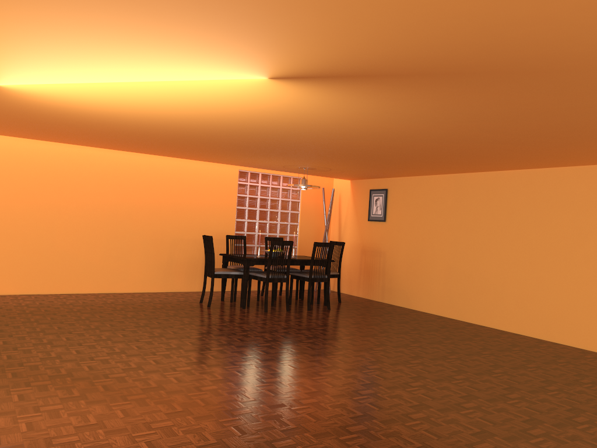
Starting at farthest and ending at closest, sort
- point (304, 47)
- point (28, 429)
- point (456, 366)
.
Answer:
point (456, 366) > point (28, 429) > point (304, 47)

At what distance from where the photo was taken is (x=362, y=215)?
7.57 metres

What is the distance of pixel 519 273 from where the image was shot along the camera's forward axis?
17.7ft

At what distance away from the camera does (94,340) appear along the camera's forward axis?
156 inches

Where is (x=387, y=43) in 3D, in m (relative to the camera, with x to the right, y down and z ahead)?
(0.35, -0.71, 2.04)

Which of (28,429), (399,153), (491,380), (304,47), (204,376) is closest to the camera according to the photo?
(304,47)

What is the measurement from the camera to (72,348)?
3.69 m

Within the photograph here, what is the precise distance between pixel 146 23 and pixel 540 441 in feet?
8.53

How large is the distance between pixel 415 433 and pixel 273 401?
0.79 metres

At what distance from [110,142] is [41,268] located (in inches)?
70.6

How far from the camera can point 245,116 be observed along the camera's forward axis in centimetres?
361

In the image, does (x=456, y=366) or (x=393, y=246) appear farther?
(x=393, y=246)

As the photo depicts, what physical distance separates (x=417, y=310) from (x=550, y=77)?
4.59m

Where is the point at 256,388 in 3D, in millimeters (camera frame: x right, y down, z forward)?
(-247, 973, 3065)

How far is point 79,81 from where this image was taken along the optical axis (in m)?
2.94

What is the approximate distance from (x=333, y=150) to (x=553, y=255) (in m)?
2.41

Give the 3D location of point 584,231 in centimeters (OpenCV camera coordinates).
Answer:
(268, 7, 485)

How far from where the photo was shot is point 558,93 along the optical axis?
2.57 metres

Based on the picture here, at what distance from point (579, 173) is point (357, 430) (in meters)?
3.70

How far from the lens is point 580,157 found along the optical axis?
14.5 feet

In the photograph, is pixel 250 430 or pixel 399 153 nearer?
pixel 250 430

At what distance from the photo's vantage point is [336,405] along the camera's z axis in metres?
2.85
